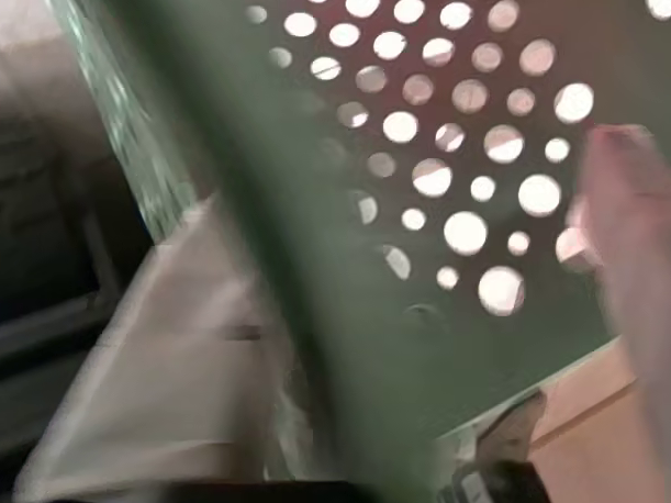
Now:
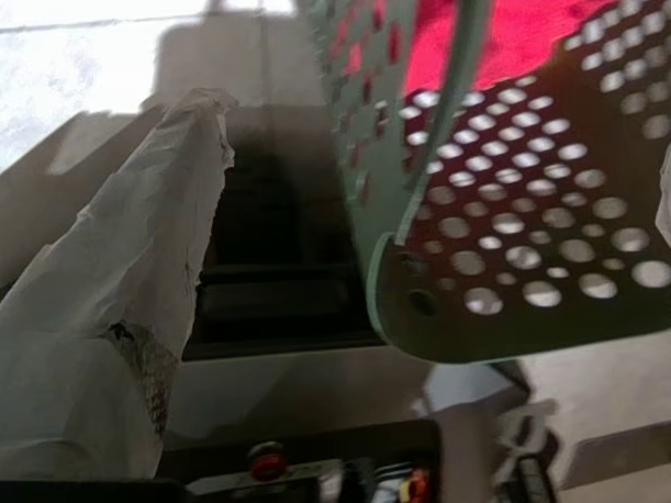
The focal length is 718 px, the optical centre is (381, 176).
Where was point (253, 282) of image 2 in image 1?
[12, 374]
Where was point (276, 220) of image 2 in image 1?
[43, 238]
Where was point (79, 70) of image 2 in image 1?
out of view
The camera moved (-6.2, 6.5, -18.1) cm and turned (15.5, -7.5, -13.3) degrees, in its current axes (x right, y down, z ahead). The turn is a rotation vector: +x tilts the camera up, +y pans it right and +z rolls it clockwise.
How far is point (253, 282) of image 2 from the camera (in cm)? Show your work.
In image 1: (12, 374)
Lens distortion: small
Corrected for the turn = (12, 374) rotated by (-15.5, 7.5, 13.3) degrees = (35, 495)
Parallax in x = 35 − 253 = -218 px
Pixels from centre = 35 − 381 = -346 px
Depth = (focal length × move right − pixels from centre × move ahead) / parallax = (718 × (-6.2) − (-346) × (-18.1)) / (-218) = (-4451.6 − 6262.6) / (-218) = -10714.2 / (-218) = 49.1 cm
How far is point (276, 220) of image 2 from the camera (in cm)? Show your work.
In image 1: (43, 238)
Lens distortion: small
Corrected for the turn = (43, 238) rotated by (-15.5, 7.5, 13.3) degrees = (112, 362)
Parallax in x = 112 − 276 = -164 px
Pixels from centre = 112 − 381 = -269 px
Depth = (focal length × move right − pixels from centre × move ahead) / parallax = (718 × (-6.2) − (-269) × (-18.1)) / (-164) = (-4451.6 − 4868.9) / (-164) = -9320.5 / (-164) = 56.8 cm
